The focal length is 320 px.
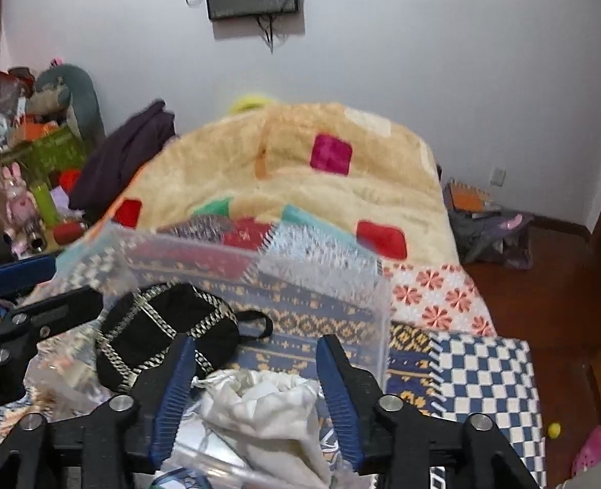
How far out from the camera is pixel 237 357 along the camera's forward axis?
0.814 ft

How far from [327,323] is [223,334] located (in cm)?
9.8

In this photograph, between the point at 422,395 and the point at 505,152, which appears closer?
the point at 422,395

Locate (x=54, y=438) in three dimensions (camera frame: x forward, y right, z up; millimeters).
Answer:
(51, -62, -50)

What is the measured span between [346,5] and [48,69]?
1653 millimetres

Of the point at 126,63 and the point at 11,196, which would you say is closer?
the point at 11,196

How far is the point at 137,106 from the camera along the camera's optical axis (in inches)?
56.33

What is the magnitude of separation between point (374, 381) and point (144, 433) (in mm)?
68

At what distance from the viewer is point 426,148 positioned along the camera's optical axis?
0.729 meters

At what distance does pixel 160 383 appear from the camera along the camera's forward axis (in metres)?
0.080

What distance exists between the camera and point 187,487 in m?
0.154

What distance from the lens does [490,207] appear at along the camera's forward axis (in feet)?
3.911

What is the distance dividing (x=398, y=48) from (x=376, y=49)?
0.099 metres

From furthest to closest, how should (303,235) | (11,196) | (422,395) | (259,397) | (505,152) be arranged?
(505,152)
(11,196)
(303,235)
(422,395)
(259,397)

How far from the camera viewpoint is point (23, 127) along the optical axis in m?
1.022

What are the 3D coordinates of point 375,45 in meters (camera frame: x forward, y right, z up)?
(1.174, 0.362, 0.877)

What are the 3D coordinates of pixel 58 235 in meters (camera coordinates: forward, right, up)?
(0.755, -0.727, 0.043)

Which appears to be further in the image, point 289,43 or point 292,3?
point 289,43

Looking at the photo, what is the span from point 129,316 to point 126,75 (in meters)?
1.653

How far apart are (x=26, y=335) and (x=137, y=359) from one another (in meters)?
0.118

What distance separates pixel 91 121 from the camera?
1.367m

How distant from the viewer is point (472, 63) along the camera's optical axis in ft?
3.708

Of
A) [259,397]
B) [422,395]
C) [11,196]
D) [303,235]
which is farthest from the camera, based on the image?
[11,196]
